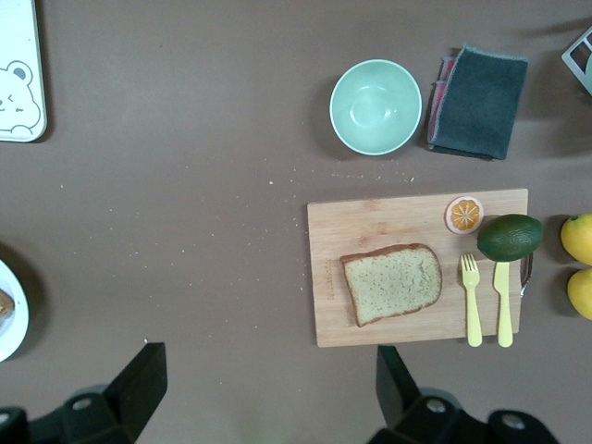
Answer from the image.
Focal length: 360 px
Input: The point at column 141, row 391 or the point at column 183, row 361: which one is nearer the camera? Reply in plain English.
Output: The point at column 141, row 391 is closer to the camera.
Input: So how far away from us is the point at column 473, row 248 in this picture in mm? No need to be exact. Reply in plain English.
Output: The camera is 548 millimeters from the point at column 473, row 248.
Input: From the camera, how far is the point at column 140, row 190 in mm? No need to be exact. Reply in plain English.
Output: The camera is 546 millimeters from the point at column 140, row 190.
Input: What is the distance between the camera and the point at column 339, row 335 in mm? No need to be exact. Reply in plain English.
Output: I'd say 581 millimeters.
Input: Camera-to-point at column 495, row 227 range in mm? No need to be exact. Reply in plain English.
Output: It's 497 millimeters away.
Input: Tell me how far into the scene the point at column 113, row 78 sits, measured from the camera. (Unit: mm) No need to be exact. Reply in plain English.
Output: I'd estimate 513 millimeters.
